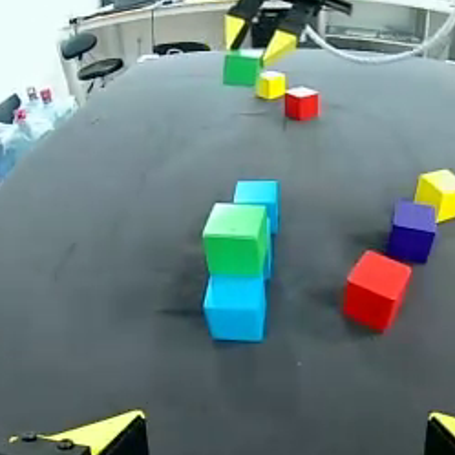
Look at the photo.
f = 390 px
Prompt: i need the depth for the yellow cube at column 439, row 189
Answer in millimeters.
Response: 278 mm.

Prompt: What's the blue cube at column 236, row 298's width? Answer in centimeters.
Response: 3.3 cm.

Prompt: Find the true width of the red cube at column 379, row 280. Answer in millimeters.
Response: 33 mm.

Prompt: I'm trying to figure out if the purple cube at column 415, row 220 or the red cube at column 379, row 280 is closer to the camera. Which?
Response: The red cube.

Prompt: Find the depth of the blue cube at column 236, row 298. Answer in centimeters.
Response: 20.5 cm.

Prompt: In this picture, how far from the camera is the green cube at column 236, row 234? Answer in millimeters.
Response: 197 mm.

